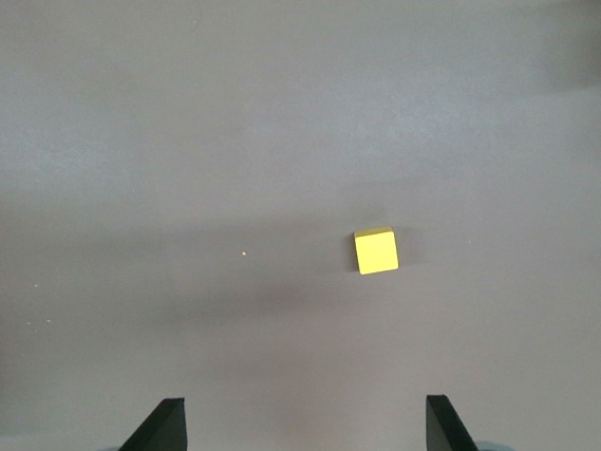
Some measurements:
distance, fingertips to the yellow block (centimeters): 37.0
